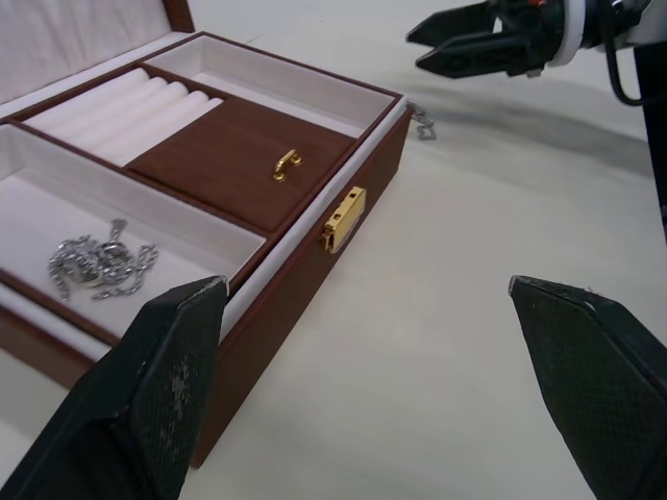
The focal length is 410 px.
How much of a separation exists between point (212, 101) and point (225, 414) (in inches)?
6.52

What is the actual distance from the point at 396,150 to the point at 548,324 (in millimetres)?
192

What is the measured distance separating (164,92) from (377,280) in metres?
0.161

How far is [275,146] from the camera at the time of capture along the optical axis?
0.665 ft

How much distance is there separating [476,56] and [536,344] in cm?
25.2

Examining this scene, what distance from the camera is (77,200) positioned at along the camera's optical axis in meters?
0.194

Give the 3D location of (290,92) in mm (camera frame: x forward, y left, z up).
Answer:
(280, 29, 106)

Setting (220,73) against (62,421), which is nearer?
(62,421)

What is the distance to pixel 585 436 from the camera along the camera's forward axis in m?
0.073

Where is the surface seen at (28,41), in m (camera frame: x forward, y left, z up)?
(0.224, 0.166, 0.113)

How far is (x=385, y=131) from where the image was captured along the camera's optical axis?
0.763 ft

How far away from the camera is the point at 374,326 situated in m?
0.206

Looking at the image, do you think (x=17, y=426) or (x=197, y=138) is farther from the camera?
(x=197, y=138)

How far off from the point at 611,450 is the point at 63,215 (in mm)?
214

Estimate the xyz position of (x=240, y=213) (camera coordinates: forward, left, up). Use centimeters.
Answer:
(16.7, 3.8, 1.4)

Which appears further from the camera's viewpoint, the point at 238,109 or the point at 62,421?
the point at 238,109

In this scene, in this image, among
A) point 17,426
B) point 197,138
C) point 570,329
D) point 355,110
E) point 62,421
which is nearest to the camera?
point 62,421

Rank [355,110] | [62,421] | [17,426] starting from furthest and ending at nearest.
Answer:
[355,110] → [17,426] → [62,421]

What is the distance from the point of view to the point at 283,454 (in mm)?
160

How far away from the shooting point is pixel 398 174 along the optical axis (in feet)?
0.968

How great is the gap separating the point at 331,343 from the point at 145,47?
9.51 inches

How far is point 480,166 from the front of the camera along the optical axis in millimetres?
309

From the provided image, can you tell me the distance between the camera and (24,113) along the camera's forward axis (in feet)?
0.680
